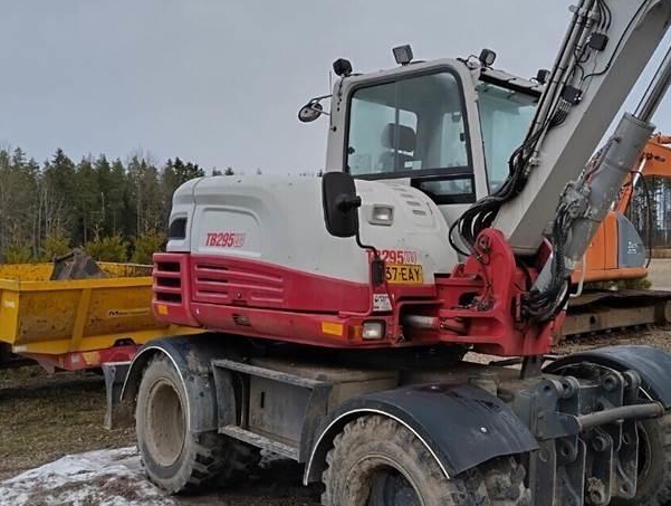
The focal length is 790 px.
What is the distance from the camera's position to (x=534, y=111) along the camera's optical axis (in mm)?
4584

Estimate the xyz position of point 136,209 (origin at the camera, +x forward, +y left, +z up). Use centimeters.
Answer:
(4553, 1107, 238)

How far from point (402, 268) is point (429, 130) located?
1023 millimetres

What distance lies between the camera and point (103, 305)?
27.3 feet

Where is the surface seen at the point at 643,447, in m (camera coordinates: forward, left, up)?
(4.62, -1.89, -1.19)

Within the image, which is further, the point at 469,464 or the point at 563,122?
the point at 563,122

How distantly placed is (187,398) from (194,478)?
56 centimetres

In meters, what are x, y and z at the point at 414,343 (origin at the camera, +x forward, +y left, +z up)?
(4.50, -0.46, -0.52)

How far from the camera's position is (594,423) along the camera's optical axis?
396 cm

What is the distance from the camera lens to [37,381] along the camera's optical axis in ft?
34.9

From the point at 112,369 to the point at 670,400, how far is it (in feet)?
14.2

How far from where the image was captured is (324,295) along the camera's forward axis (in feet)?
14.4

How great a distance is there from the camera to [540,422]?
3.93 m

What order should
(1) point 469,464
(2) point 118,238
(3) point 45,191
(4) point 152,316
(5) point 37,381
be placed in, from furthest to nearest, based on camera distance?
(3) point 45,191
(2) point 118,238
(5) point 37,381
(4) point 152,316
(1) point 469,464

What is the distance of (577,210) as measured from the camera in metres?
3.94

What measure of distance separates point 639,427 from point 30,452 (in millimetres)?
5253

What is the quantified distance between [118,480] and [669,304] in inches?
474

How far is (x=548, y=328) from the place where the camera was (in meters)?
4.30

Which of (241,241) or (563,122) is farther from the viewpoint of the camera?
(241,241)

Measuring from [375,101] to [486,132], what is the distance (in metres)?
0.88

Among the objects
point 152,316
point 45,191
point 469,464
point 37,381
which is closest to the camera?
point 469,464

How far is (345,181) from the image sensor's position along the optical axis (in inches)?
158

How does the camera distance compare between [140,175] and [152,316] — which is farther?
[140,175]
